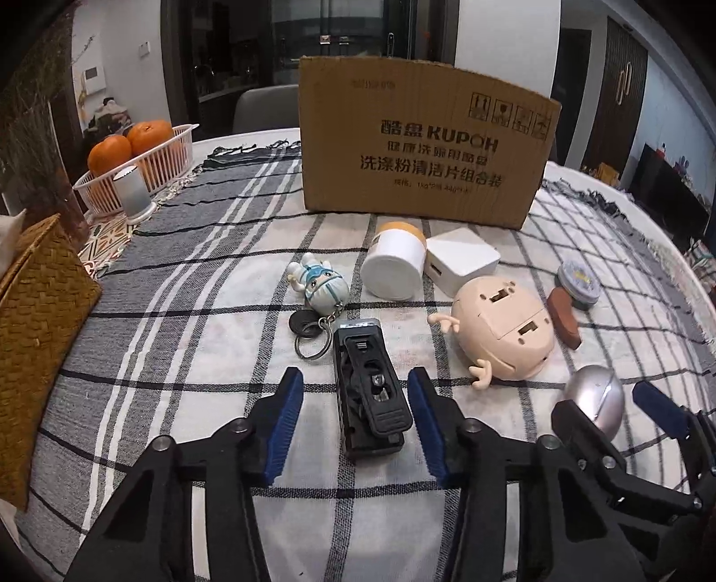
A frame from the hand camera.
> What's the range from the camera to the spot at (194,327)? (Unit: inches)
6.6 inches
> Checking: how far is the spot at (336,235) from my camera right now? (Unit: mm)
234 millimeters
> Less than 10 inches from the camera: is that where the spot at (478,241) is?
Yes
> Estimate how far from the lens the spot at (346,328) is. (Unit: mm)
144 millimeters
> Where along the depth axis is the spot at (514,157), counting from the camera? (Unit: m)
0.190 meters
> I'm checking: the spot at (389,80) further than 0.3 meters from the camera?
No
